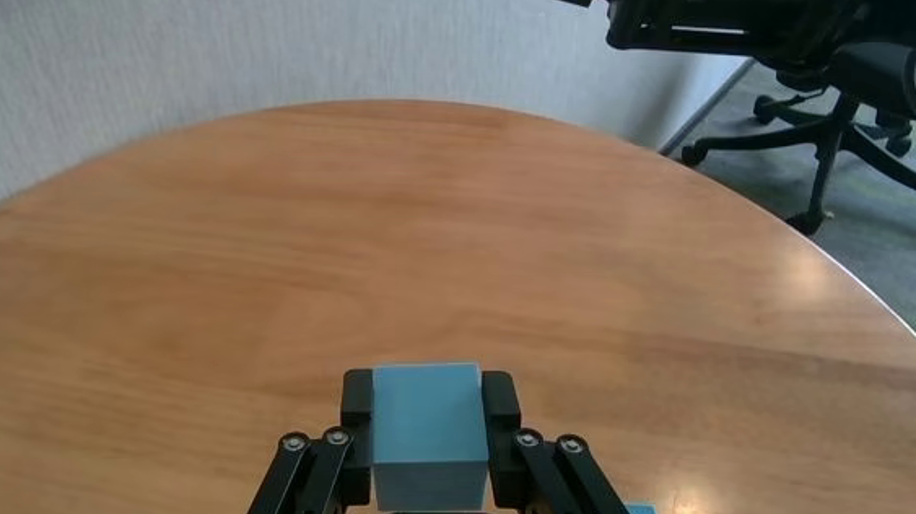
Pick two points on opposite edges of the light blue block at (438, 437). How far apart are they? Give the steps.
True span ≈ 2.8 cm
Edge pixels: (373, 437), (485, 437)
Span in pixels = 485 - 373 = 112 px
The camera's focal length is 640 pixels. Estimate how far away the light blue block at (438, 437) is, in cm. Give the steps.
Distance from the camera = focal length * true span / span in pixels = 640 * 2.8 / 112 = 16.0 cm
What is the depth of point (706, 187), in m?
0.431
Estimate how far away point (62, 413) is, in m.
0.309
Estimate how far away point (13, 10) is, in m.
0.408
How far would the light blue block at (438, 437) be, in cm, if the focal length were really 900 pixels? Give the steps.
Distance from the camera = focal length * true span / span in pixels = 900 * 2.8 / 112 = 22.5 cm
